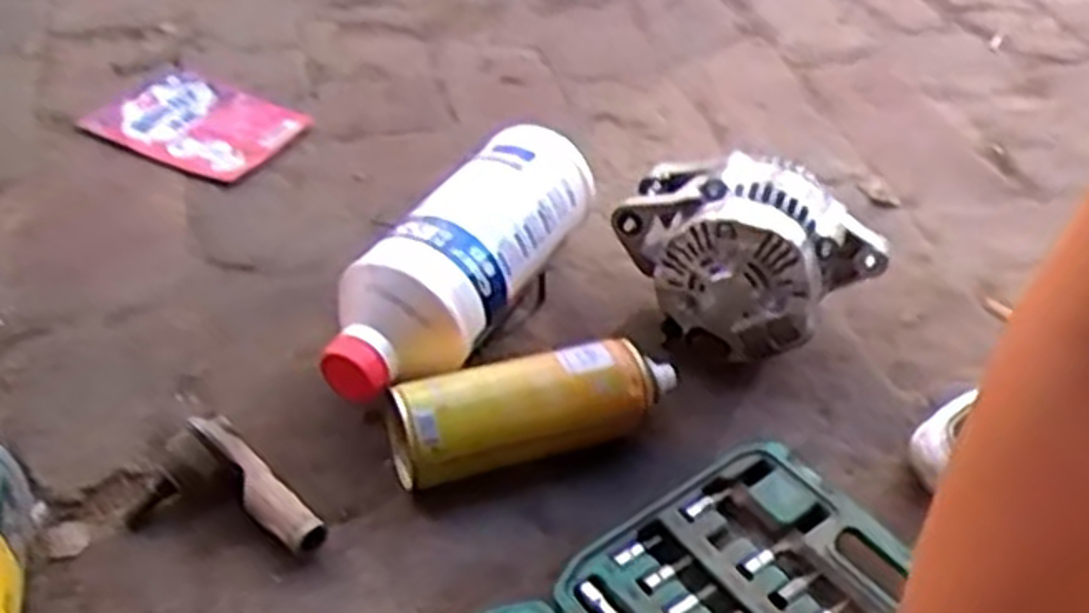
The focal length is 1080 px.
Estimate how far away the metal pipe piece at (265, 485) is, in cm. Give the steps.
Edges: (188, 417), (316, 547)
Physical size: about 11.0 cm
Apparent size = sqrt((316 - 188)^2 + (547 - 417)^2) = 182 px
Distance = focal length * physical size / apparent size = 1080 * 11.0 / 182 = 65.3 cm
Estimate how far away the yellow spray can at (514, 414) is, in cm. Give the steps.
Edges: (389, 442), (677, 375)
Physical size: about 18.8 cm
Apparent size = sqrt((677 - 389)^2 + (442 - 375)^2) = 296 px
Distance = focal length * physical size / apparent size = 1080 * 18.8 / 296 = 68.6 cm
